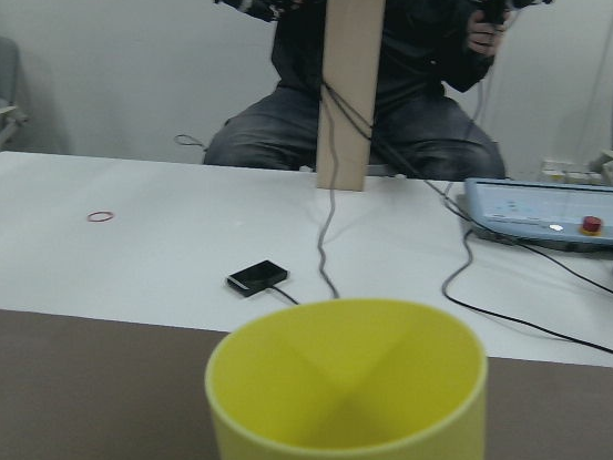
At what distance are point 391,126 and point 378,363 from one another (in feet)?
3.428

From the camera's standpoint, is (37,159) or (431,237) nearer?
(431,237)

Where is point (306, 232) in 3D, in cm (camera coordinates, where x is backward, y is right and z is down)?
(-83.8, 0.0, 0.4)

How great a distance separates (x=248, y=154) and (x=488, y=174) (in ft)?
1.704

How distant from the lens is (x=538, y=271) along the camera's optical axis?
2.424ft

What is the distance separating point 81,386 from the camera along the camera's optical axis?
0.374 meters

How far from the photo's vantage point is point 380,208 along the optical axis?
92.6 centimetres

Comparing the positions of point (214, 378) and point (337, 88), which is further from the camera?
point (337, 88)

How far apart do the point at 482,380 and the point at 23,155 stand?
4.071ft

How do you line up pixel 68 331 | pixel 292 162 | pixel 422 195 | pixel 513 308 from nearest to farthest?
pixel 68 331 < pixel 513 308 < pixel 422 195 < pixel 292 162

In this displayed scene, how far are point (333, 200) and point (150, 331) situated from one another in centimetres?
57.1

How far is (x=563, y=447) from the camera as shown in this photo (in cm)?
32.9

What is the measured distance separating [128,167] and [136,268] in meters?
0.426

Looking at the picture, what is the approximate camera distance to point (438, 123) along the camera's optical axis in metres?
1.126

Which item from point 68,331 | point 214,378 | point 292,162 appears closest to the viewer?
point 214,378

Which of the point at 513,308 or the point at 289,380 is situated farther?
the point at 513,308

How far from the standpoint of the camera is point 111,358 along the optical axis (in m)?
0.402

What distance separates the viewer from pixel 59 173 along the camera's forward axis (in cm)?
105.5

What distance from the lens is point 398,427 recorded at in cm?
16.0

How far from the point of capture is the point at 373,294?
68.4 centimetres

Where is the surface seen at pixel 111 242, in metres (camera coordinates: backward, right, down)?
(-0.799, -0.300, 0.019)

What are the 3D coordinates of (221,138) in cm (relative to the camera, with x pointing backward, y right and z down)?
(-117.4, -19.5, -21.0)

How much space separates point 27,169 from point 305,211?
0.604 metres
